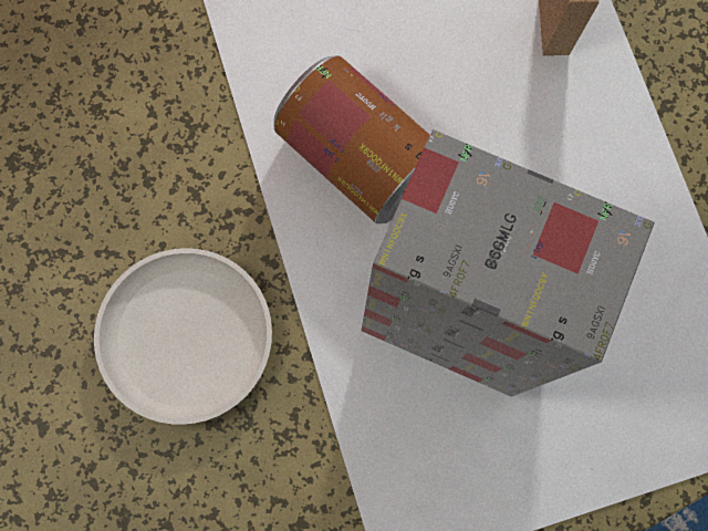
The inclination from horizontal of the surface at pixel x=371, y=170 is 32°.
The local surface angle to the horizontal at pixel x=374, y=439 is 0°.
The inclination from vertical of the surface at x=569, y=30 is 0°.
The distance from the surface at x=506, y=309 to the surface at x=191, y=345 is 299 mm.
